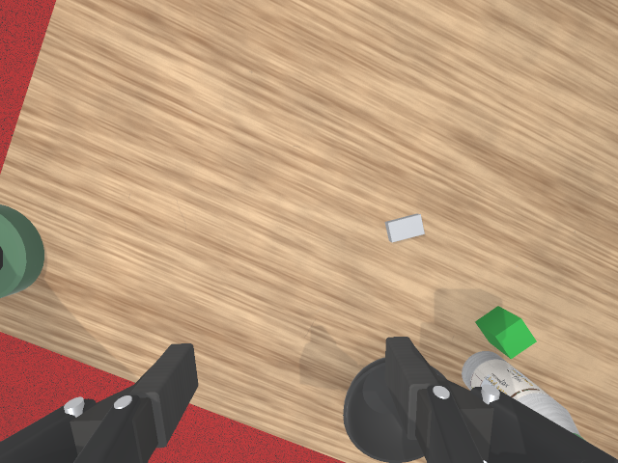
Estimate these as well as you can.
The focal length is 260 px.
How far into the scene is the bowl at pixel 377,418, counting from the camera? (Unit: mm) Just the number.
280

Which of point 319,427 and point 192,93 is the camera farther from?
point 319,427

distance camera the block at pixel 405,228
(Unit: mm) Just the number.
251

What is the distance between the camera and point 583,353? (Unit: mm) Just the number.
285

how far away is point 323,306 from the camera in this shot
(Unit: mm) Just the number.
269

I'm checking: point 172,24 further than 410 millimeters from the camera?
Nope.

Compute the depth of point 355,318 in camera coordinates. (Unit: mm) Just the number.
272

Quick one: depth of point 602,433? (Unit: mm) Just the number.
298

